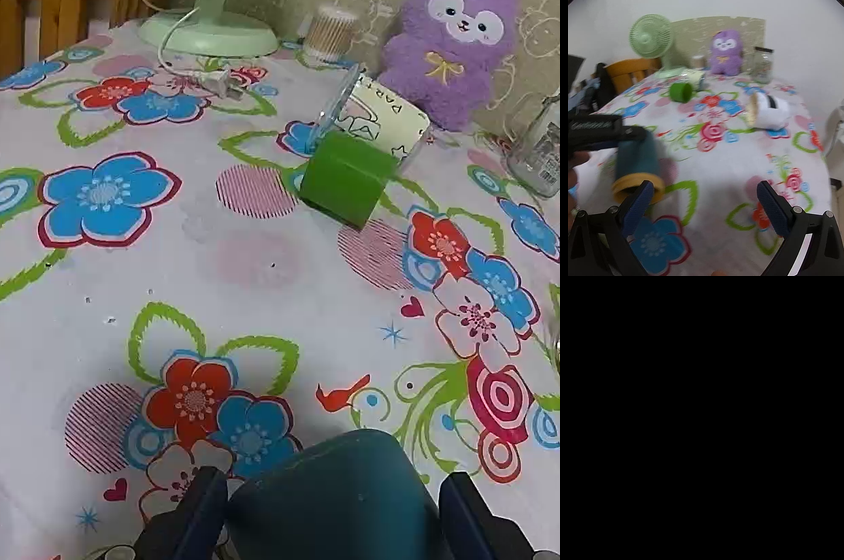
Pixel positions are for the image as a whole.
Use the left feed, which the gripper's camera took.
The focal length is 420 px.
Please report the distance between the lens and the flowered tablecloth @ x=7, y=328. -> Depth: 0.163 meters.
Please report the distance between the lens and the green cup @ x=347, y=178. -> Depth: 0.240 meters.
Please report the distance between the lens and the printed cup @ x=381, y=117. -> Depth: 0.278 meters.
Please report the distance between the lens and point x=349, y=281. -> Depth: 0.232 meters.
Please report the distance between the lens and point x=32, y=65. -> Depth: 0.342 meters.
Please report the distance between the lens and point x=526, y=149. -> Depth: 0.410 meters.
